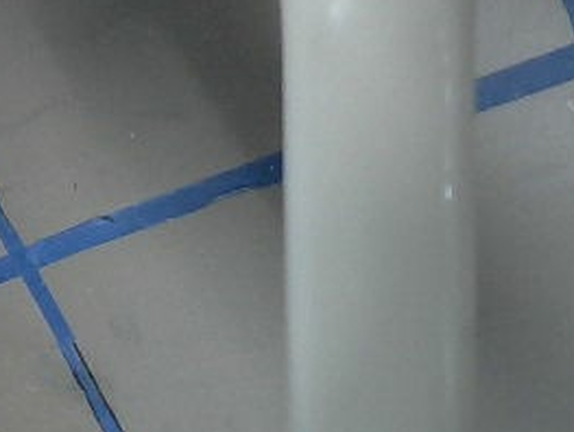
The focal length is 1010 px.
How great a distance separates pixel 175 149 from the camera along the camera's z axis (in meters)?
0.350

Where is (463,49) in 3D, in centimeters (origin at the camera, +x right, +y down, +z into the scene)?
(2.1, -2.0, 12.2)

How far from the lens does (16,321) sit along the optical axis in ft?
1.376

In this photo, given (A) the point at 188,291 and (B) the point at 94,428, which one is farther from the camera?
(B) the point at 94,428

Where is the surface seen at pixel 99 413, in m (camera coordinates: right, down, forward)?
(-0.078, 0.082, 0.423)

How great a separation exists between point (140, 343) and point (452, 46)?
29.3 cm

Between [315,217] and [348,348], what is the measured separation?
0.016 metres

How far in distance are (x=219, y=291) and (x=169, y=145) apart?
5.7cm

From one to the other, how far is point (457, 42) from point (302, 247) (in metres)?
0.031

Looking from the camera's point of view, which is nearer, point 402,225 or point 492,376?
point 402,225

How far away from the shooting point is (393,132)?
120 millimetres

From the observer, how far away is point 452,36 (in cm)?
12.1

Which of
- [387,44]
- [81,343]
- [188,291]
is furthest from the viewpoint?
[81,343]

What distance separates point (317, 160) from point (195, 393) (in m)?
0.284

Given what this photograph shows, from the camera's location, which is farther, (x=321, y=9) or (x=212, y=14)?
(x=212, y=14)

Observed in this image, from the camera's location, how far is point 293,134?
12.6 centimetres

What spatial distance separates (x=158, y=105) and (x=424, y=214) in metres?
0.236

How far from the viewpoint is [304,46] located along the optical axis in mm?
123

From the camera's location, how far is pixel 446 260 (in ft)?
0.399

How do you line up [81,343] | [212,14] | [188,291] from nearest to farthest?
[212,14] → [188,291] → [81,343]

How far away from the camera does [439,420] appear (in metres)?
0.123

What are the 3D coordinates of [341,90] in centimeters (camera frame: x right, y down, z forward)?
(0.7, -1.5, 12.1)

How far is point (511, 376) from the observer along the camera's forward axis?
13.12 inches
